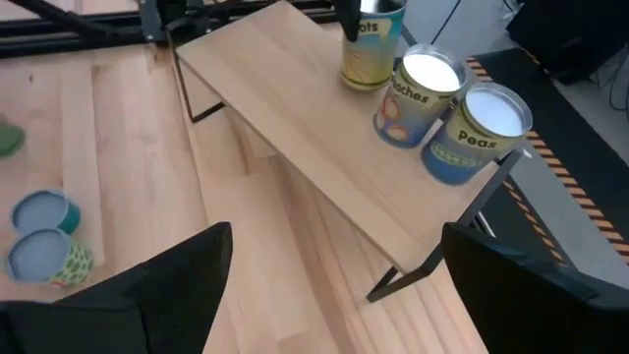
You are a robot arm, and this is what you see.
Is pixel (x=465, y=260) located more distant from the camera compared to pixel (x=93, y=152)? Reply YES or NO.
NO
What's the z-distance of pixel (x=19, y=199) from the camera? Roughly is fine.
44 centimetres
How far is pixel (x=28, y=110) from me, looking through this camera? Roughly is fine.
51 centimetres
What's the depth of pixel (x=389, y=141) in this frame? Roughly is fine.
39 centimetres
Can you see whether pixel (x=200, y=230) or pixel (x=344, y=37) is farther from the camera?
pixel (x=200, y=230)
